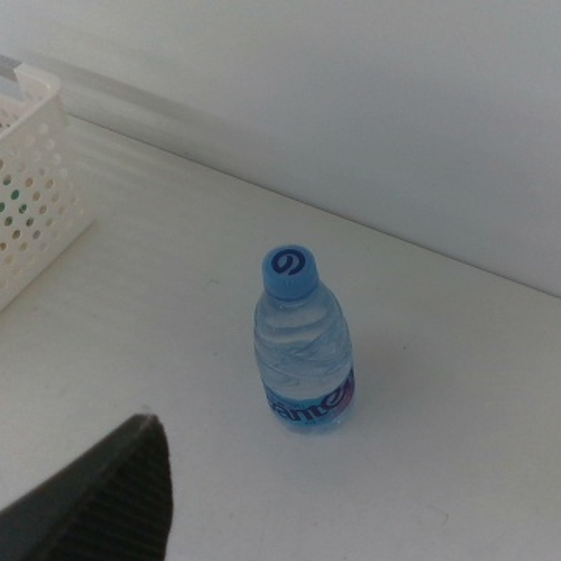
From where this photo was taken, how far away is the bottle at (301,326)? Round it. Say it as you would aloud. forty-three centimetres
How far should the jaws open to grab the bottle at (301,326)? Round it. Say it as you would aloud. six centimetres
